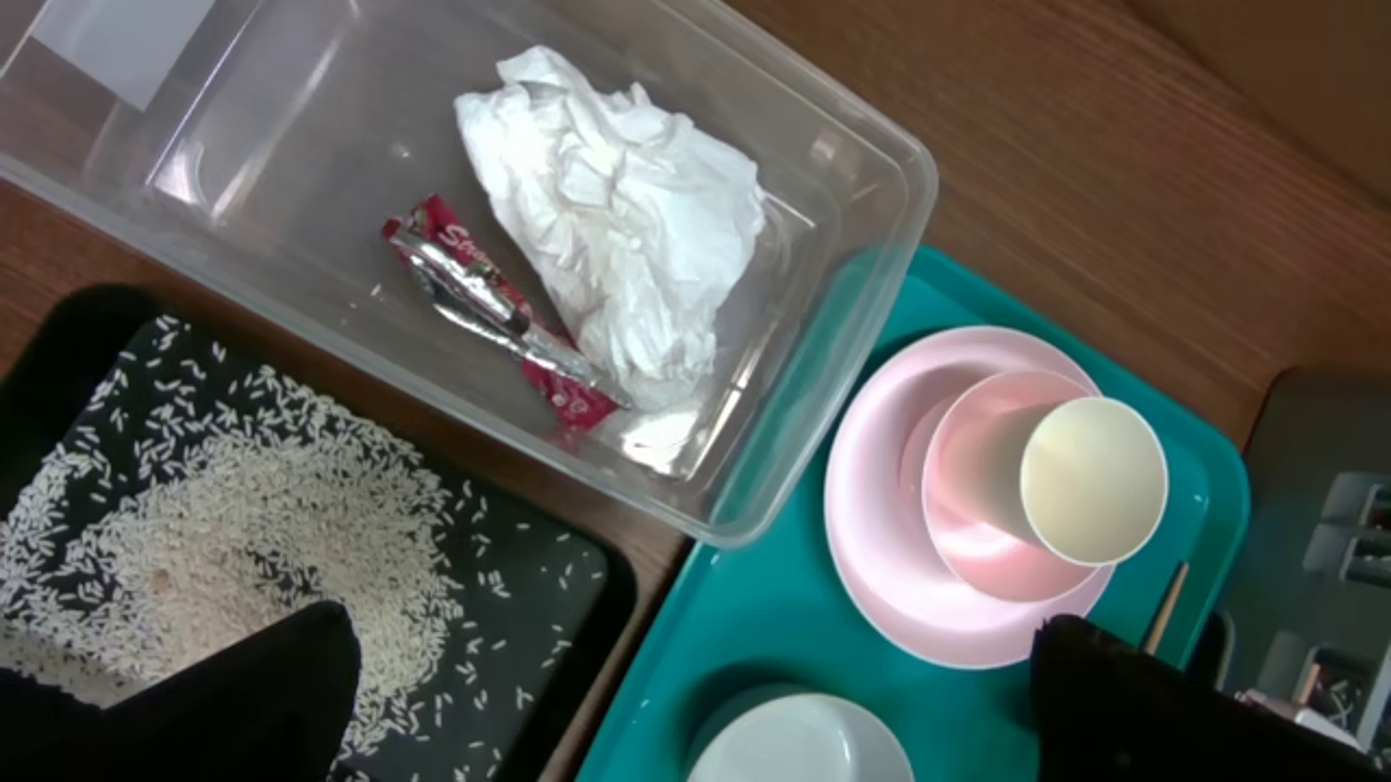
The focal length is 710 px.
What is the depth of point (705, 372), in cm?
35.1
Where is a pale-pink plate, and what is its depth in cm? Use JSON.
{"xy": [959, 628], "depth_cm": 39.5}
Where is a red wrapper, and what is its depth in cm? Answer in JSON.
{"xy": [581, 405], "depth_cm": 34.3}
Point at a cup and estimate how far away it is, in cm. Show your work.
Location: (1050, 468)
Edges: (1020, 540), (1083, 397)
Size in the image = sqrt((1083 - 1020)**2 + (540 - 397)**2) = 156 px
True size ~ 7.0 cm
Depth = focal length * true size / size in the image = 710 * 7.0 / 156 = 31.9 cm
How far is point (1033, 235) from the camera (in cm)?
41.7
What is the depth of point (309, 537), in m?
0.33
